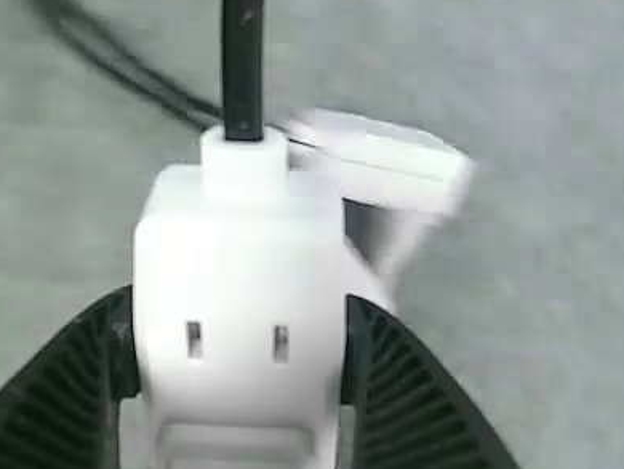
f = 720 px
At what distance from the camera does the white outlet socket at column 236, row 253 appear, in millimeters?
~111 millimeters
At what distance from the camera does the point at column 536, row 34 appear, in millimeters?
~265 millimeters
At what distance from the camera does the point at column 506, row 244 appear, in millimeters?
~285 millimeters
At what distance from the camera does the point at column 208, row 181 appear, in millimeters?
~113 millimeters
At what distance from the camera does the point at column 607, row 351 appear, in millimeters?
~324 millimeters
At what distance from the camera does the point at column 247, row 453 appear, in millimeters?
~120 millimeters
